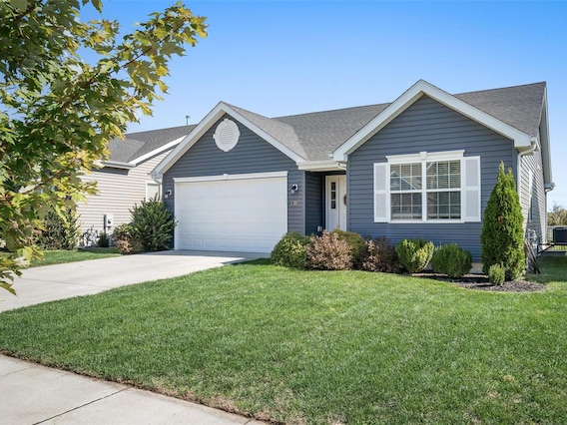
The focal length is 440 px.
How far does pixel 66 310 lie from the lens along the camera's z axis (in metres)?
6.70

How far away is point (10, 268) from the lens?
6.60 ft

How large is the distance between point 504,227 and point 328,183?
670cm

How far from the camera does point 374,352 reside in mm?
4538

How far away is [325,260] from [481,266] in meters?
3.76

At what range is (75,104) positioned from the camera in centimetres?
239

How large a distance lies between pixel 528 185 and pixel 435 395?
1134 cm

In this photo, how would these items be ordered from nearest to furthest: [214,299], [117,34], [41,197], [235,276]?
[41,197]
[117,34]
[214,299]
[235,276]

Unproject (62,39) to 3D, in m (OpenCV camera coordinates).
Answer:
(-1.26, -0.99, 2.52)

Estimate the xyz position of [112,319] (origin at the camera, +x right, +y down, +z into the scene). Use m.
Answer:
(-2.37, 1.49, 6.10)

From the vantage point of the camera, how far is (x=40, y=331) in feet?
18.6

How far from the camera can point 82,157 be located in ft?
8.78

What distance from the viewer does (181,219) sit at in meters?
16.4

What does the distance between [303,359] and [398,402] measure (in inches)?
46.7

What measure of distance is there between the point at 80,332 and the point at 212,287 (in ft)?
9.23

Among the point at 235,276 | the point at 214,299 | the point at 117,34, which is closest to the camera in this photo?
the point at 117,34

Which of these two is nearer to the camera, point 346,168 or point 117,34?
point 117,34

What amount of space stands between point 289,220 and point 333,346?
365 inches

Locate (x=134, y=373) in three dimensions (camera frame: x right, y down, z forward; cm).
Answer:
(-143, 155, 421)

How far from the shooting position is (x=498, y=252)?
8.88 metres

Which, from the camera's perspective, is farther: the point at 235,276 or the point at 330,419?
the point at 235,276

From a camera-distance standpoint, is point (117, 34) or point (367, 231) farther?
point (367, 231)

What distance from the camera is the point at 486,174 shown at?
10390mm
